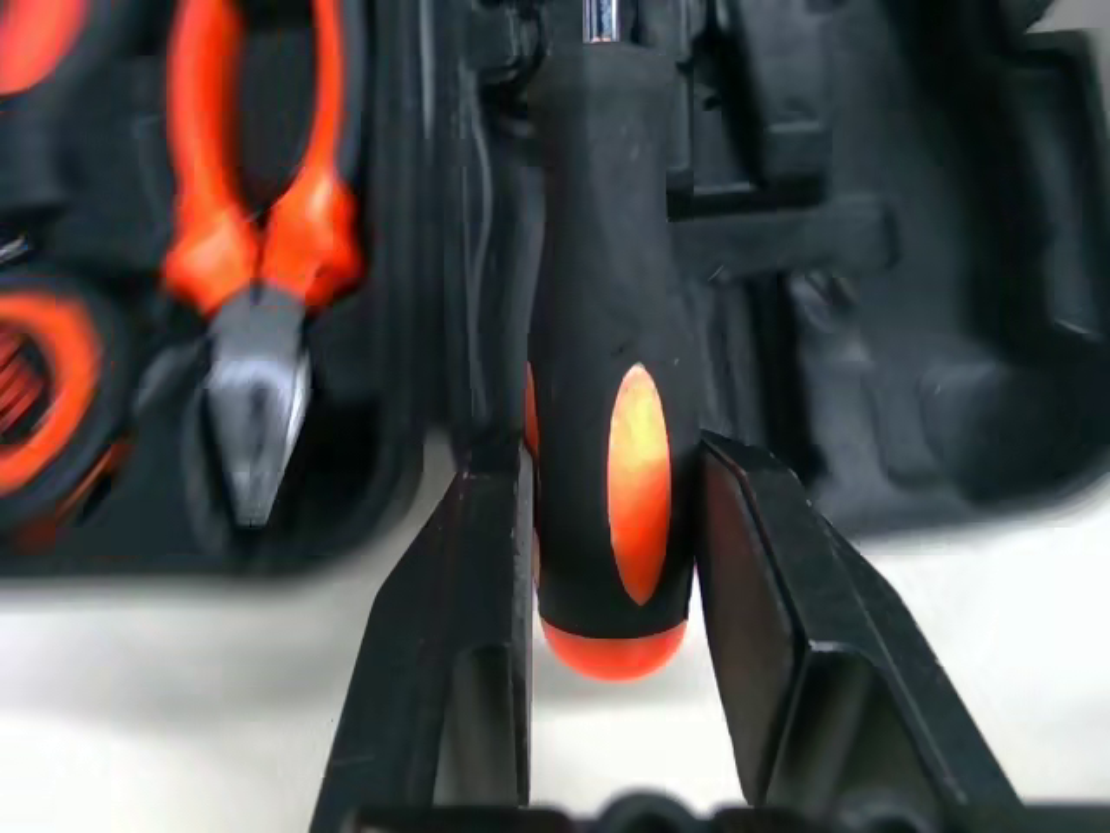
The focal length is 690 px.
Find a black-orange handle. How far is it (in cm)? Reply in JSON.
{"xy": [611, 351], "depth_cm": 8.3}
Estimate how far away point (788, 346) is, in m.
0.14
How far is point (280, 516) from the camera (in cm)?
12.6
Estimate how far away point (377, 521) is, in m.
0.12
